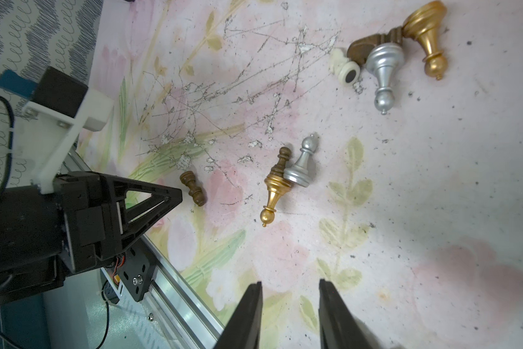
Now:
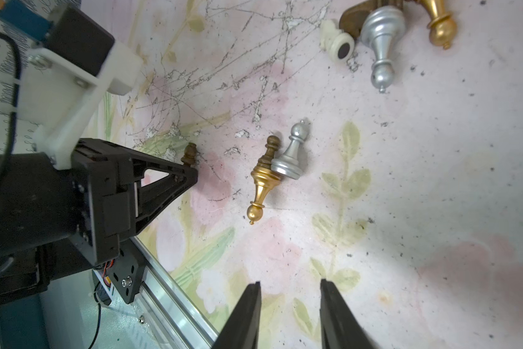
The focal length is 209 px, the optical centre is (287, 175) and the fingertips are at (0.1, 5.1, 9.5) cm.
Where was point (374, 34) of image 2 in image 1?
[377, 65]
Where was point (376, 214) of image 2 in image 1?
[377, 220]
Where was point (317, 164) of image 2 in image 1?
[324, 173]
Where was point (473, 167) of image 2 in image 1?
[460, 181]
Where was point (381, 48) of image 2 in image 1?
[383, 78]
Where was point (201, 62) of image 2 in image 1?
[218, 77]
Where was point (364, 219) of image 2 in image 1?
[366, 224]
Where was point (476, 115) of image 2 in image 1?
[464, 136]
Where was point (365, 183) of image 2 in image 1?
[367, 192]
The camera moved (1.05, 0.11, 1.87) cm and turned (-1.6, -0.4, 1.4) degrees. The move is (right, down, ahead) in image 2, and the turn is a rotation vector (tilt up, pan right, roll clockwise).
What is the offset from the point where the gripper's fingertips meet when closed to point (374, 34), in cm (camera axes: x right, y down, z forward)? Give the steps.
Same point in image 1: (377, 65)
Lens distortion: small
Corrected for the turn = (377, 65) rotated by (1.6, 0.4, -1.4) degrees = (377, 55)
Disparity in y = 55 - 34 = 21 px
Pixels from centre = 55 - 175 = -120 px
Depth = (focal length * move down - pixels from centre * move ahead) / disparity = (209 * 0.11 - (-120) * 1.87) / 21 = (22.99 - (-224.4)) / 21 = 247.39 / 21 = 11.8 cm
Right of the camera ~ 4.9 cm
Down from the camera ~ -7.4 cm
Offset = (right, down, depth) - fingertips = (4.9, -7.4, 11.8) - (0.1, 5.1, 9.5) = (4.8, -12.5, 2.3) cm
Is that point where the fingertips would close? no
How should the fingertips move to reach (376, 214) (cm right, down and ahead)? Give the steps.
Same point in image 1: (377, 220)
Lens distortion: small
Corrected for the turn = (377, 220) rotated by (1.6, 0.4, -1.4) degrees = (379, 212)
Disparity in x = 379 - 376 = 3 px, too small to triangulate
Depth by eye ~ 14.2 cm
Right of the camera ~ 6.1 cm
Down from the camera ~ 2.5 cm
Offset = (right, down, depth) - fingertips = (6.1, 2.5, 14.2) - (0.1, 5.1, 9.5) = (6.0, -2.6, 4.7) cm
Is that point where the fingertips would close? no
